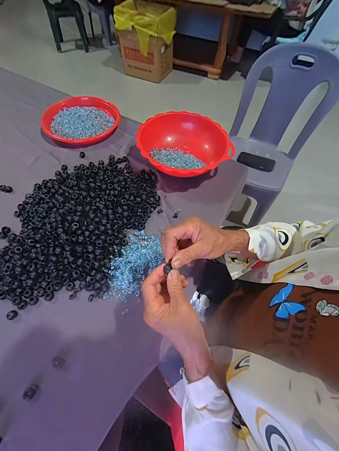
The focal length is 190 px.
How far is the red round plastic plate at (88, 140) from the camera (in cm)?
61.9
